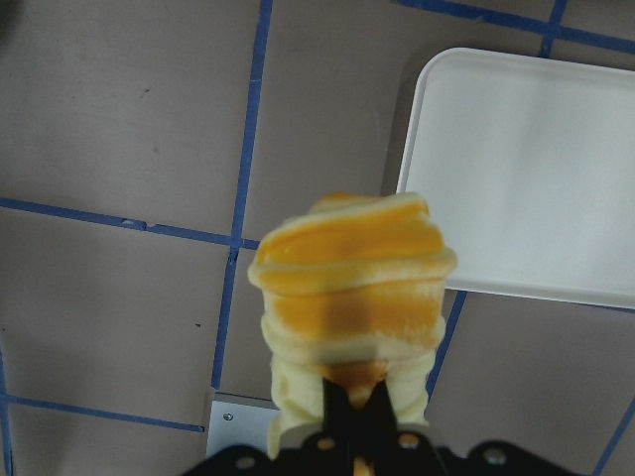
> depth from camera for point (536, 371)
20.1 inches.
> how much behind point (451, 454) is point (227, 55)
10.9 inches.
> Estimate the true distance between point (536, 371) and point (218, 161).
16.0 inches.
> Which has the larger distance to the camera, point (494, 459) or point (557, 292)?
Point (557, 292).
